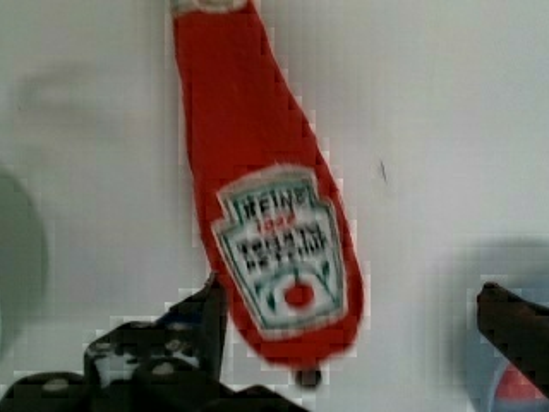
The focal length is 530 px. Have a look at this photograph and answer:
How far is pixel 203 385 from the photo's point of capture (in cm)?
9.6

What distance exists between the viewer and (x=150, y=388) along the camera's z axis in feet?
0.32

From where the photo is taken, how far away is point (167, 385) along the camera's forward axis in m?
0.10

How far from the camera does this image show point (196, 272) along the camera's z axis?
0.29 meters

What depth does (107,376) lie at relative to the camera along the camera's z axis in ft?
0.34

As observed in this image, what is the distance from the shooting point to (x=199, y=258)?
29.6cm

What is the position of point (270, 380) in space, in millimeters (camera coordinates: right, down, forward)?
(-3, 97, 298)

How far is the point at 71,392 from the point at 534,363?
11.5 cm

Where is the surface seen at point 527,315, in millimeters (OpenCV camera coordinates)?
(67, 29, 145)

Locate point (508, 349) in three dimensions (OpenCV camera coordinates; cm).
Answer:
(6.5, 4.0, 15.2)

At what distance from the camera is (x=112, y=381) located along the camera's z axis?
0.10m

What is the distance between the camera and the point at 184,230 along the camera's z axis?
296 millimetres

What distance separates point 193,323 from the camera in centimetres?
12.3
